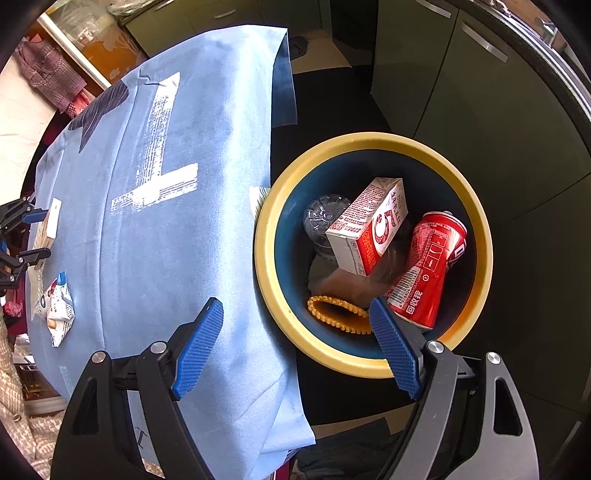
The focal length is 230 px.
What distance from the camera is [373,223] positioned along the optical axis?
7.94 inches

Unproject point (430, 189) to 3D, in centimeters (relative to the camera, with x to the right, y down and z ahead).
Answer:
(15.2, -6.1, 21.5)

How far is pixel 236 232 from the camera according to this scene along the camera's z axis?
169mm

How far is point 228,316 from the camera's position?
0.478ft

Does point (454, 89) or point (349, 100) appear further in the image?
point (349, 100)

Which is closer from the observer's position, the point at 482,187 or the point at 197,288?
the point at 197,288

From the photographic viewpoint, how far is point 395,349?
0.257 feet

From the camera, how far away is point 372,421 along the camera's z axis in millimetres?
678

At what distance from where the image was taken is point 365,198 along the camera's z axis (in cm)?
23.1

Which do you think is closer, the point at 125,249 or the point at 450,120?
the point at 125,249

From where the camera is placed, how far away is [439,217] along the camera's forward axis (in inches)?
7.18

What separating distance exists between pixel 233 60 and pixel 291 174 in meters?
0.169

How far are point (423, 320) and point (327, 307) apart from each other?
0.109m

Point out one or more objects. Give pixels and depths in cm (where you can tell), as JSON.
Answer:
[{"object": "yellow-rimmed trash bin", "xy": [373, 144], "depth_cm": 20.6}, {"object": "red-and-white carton", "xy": [365, 229], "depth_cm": 19.3}, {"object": "clear bottle", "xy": [321, 218]}, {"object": "orange ring", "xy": [340, 314]}, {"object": "red can", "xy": [428, 269], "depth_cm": 16.8}, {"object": "box", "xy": [50, 221]}]

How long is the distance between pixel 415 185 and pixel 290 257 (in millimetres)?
165

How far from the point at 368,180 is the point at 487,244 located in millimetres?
155

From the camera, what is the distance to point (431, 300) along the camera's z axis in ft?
0.538

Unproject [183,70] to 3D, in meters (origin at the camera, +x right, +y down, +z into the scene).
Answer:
(-0.147, -0.230, 0.210)
